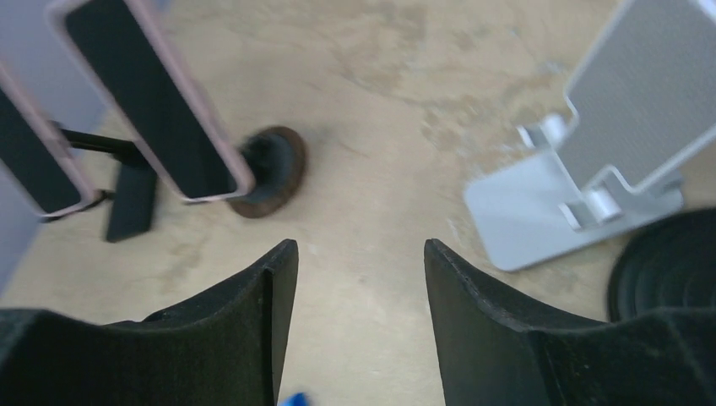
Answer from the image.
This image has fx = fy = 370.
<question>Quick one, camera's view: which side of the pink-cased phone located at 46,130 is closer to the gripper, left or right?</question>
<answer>Right</answer>
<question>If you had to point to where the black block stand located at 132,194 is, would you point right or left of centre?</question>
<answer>Left</answer>
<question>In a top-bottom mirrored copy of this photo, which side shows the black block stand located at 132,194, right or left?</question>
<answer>Left</answer>
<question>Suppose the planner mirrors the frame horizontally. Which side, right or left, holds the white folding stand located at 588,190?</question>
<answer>Left</answer>
